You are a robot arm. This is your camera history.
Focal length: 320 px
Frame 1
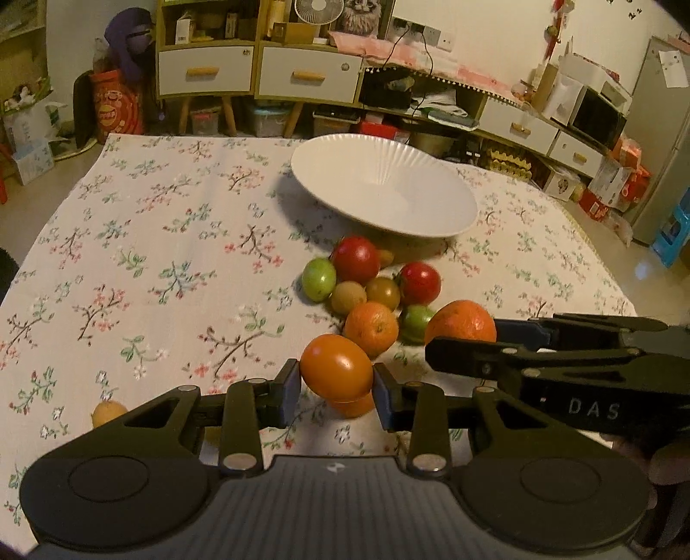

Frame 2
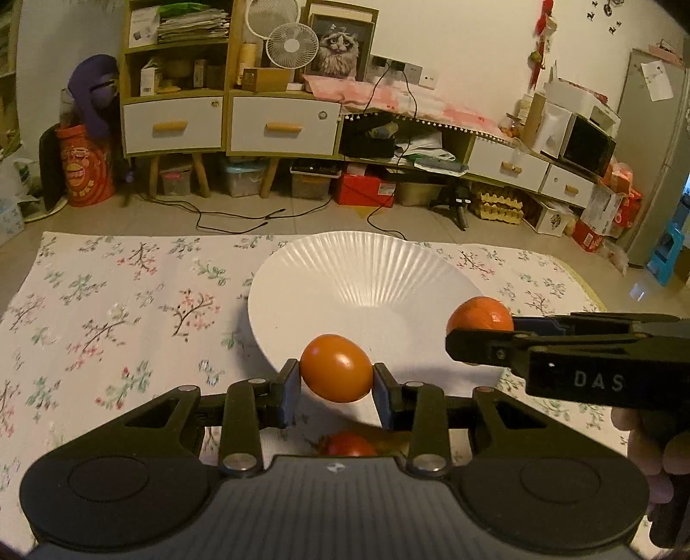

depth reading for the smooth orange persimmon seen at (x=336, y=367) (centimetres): 14.1
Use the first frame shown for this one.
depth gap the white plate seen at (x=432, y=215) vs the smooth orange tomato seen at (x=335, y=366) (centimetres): 19.0
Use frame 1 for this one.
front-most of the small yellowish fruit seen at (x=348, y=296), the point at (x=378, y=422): point at (x=378, y=422)
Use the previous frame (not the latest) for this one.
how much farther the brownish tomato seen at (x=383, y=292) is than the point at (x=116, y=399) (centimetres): 7.4
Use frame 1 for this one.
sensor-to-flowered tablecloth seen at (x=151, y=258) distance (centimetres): 24.6
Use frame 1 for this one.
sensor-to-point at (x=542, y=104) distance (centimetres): 105.6
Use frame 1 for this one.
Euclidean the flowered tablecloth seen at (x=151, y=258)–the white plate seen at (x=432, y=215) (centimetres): 28.4
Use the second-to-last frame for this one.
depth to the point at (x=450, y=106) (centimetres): 109.3
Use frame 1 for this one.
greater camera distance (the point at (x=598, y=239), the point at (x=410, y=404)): point at (x=598, y=239)
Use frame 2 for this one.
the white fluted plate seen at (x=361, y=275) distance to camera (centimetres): 30.6
